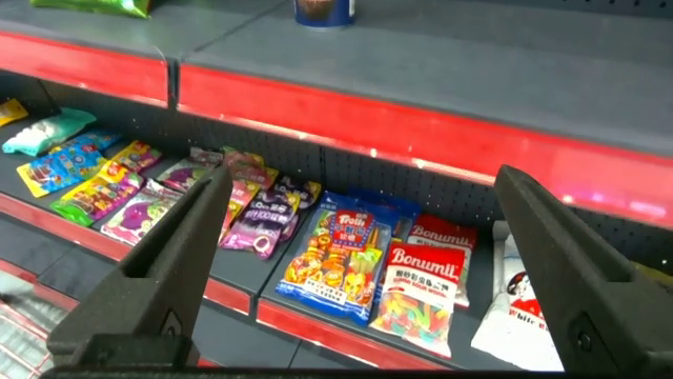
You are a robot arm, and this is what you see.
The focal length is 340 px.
Operator: How much distance lies between the surface at 559,171 and the surface at 276,271, point to point?
Robot: 19.7 inches.
Operator: Depth to the surface at 131,33, please.
Robot: 13.7 inches.
Operator: please estimate depth for the surface at 621,165
Robot: 8.2 inches.
Operator: Which of the surface at 559,171 and the surface at 276,271 is at the greater distance from the camera?
Robot: The surface at 276,271.
Operator: How much is the distance from the surface at 52,260 to the surface at 491,218?
Robot: 52.3 inches.
Operator: Can you tell how much farther the camera is from the surface at 52,260 than from the surface at 174,252?
Robot: 41.0 inches.
Operator: Where along the depth axis is the surface at 491,218, counting from the camera?
Robot: 26.7 inches.
